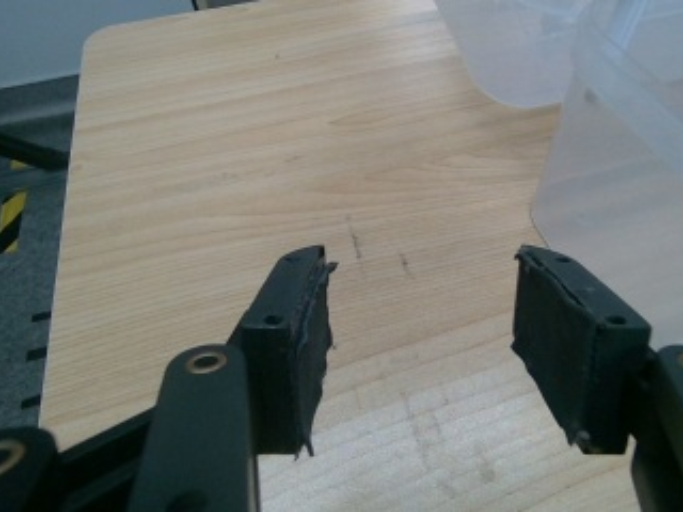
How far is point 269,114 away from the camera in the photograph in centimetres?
30.9

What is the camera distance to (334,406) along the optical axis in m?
0.192

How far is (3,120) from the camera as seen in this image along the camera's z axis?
1334 millimetres

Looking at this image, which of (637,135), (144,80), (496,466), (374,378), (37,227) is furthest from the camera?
(37,227)

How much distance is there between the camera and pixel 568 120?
187 mm

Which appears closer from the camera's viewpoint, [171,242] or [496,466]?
[496,466]

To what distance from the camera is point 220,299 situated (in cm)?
22.8

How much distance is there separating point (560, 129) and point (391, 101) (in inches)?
5.41

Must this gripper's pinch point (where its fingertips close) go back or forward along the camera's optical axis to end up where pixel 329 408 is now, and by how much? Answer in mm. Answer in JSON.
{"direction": "forward", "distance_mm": 79}

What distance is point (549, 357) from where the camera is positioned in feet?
0.282

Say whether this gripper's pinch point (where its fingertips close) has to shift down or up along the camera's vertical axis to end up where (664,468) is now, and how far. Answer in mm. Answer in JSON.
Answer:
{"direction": "down", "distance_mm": 24}

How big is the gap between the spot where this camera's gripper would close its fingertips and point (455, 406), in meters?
0.097

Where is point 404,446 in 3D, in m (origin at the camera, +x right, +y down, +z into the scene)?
(0.025, 0.075, 0.180)

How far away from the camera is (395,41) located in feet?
1.155

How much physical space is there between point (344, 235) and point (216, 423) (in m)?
0.189

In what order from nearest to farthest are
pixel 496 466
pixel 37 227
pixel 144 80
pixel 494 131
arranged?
pixel 496 466
pixel 494 131
pixel 144 80
pixel 37 227

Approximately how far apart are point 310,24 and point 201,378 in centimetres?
36.7

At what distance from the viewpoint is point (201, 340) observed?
21.6 centimetres

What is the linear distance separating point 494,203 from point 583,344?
0.613 feet

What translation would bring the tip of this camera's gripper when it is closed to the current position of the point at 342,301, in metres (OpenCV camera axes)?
(-0.017, 0.015, 0.109)

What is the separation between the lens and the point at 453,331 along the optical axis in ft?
0.679

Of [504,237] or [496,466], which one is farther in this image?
[504,237]

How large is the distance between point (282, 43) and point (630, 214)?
288mm

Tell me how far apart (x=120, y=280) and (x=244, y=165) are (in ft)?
0.311

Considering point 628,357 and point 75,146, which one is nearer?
point 628,357

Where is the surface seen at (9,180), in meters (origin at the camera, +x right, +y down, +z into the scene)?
(-0.805, -0.185, 1.180)

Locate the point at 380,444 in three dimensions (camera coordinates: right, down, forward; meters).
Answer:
(0.016, 0.074, 0.181)
